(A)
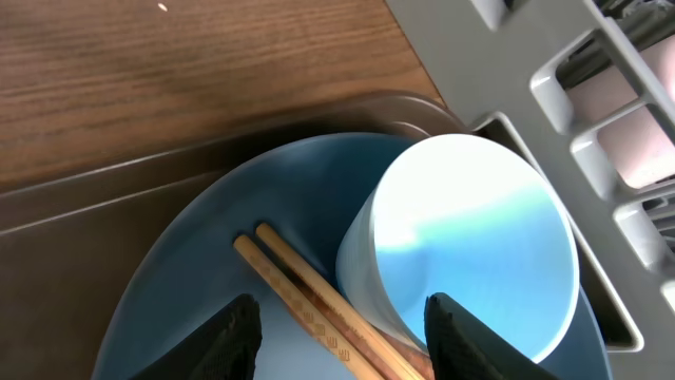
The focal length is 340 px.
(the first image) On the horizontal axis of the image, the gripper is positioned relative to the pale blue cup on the left.
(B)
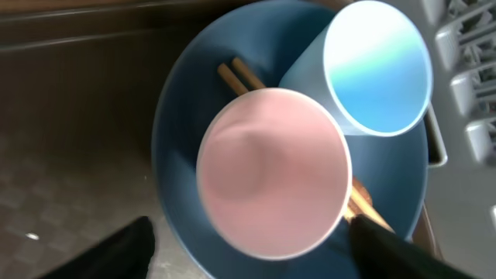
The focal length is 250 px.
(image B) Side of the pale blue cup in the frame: right.
